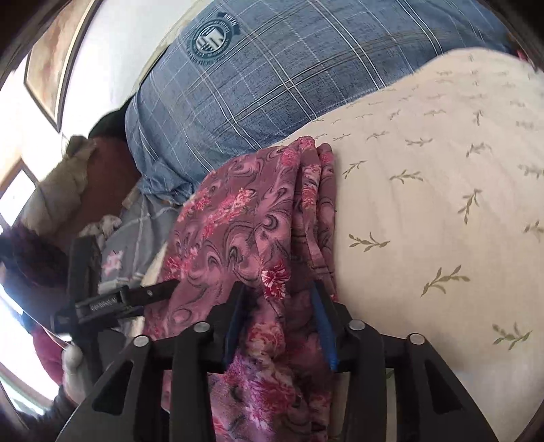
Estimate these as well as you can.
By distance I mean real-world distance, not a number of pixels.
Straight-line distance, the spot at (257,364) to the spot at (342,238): 9.4 cm.
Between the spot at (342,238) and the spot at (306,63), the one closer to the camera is the spot at (342,238).
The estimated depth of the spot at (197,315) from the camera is 12.0 cm.
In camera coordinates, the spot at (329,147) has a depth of 19.4 cm.
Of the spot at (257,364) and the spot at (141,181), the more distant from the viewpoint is the spot at (141,181).
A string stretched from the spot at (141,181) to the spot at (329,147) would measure 66.8 cm.
